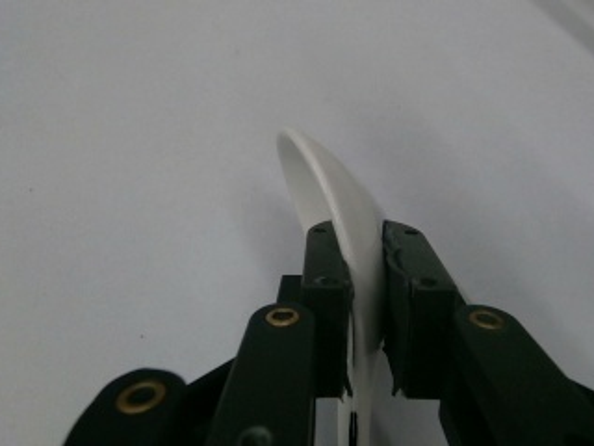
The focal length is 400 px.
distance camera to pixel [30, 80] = 16 centimetres
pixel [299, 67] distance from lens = 15 centimetres
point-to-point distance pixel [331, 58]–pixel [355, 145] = 4 centimetres
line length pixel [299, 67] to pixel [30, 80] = 10 centimetres
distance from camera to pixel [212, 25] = 16 centimetres
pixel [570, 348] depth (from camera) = 10 centimetres
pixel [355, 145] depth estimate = 13 centimetres
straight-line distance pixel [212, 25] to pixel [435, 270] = 13 centimetres
